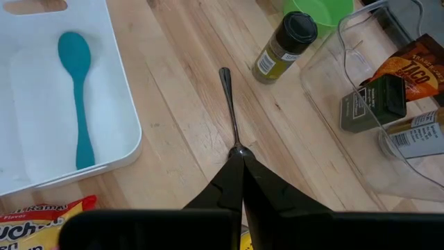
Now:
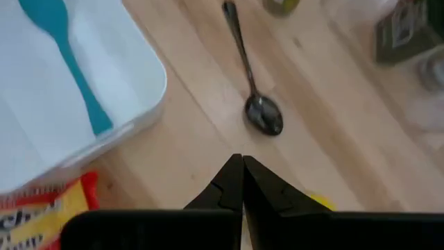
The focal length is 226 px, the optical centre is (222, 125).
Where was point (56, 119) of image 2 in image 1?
[70, 148]
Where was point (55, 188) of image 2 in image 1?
[59, 208]
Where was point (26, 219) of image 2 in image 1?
[32, 232]
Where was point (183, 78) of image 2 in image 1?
[180, 125]
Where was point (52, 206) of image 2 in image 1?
[55, 222]
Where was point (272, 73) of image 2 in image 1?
[254, 128]
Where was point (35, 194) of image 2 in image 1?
[42, 211]
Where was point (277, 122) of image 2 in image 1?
hidden
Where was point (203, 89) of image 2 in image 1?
[195, 136]
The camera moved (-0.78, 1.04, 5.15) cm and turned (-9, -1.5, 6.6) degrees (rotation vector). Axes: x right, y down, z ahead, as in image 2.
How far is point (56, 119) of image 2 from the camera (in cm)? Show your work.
Same point in image 1: (70, 148)
Lens distortion: small
Corrected for the turn = (70, 148) rotated by (9, 1.5, -6.6) degrees = (81, 129)
Disparity in x = 81 - 56 = 25 px
Pixels from centre = 81 - 222 = -141 px
Depth = (focal length * move right - pixels from centre * move ahead) / disparity = (226 * (-0.78) - (-141) * 5.15) / 25 = (-176.28 - (-726.15)) / 25 = 549.87 / 25 = 22.0 cm
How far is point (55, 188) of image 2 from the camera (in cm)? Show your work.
Same point in image 1: (59, 208)
Lens distortion: small
Corrected for the turn = (59, 208) rotated by (9, 1.5, -6.6) degrees = (83, 185)
Disparity in x = 83 - 55 = 28 px
Pixels from centre = 83 - 222 = -139 px
Depth = (focal length * move right - pixels from centre * move ahead) / disparity = (226 * (-0.78) - (-139) * 5.15) / 28 = (-176.28 - (-715.85)) / 28 = 539.57 / 28 = 19.3 cm
